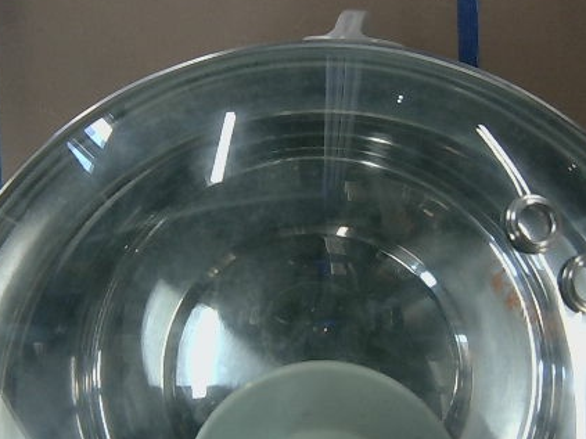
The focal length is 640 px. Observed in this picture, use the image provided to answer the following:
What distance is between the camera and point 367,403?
0.152 m

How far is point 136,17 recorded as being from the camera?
0.321 metres

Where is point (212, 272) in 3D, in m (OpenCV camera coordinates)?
(-0.033, 0.022, 0.266)

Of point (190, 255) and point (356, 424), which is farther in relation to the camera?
point (190, 255)

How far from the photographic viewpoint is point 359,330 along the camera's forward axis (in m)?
0.277

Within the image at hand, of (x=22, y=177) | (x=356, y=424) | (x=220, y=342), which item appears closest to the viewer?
(x=356, y=424)

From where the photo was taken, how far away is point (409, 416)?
0.152 meters

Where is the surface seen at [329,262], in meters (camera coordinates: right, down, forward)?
(0.015, 0.018, 0.271)

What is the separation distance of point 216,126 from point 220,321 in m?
0.103

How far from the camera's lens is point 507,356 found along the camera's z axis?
0.854 feet

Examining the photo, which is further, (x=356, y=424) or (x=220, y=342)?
(x=220, y=342)

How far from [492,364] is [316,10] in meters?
0.186

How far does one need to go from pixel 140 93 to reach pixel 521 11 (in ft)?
0.692

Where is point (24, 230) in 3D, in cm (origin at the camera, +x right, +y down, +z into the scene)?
(-8.1, 0.3, 19.3)

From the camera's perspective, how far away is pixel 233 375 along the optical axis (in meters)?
0.277

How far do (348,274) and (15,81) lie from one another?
19.4 cm

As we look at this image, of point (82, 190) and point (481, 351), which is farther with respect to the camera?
point (481, 351)

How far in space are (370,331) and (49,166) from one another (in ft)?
0.498

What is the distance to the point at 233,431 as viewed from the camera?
0.504ft

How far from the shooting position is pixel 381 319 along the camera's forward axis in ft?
0.905

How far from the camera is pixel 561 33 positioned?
0.313m

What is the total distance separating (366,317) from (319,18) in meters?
0.148

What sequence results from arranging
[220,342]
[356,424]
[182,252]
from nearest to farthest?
[356,424]
[182,252]
[220,342]
